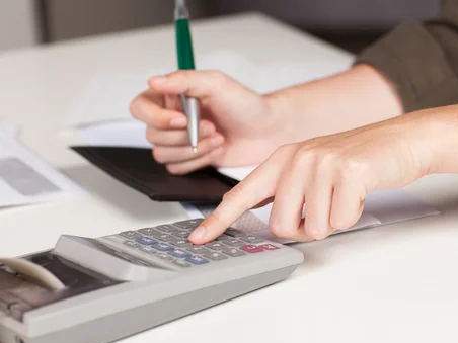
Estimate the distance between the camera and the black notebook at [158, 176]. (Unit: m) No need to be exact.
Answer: About 1.3m.
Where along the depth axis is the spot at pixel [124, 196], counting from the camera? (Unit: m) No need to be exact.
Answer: About 1.3m.
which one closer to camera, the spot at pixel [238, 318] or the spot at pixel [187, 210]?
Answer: The spot at pixel [238, 318].
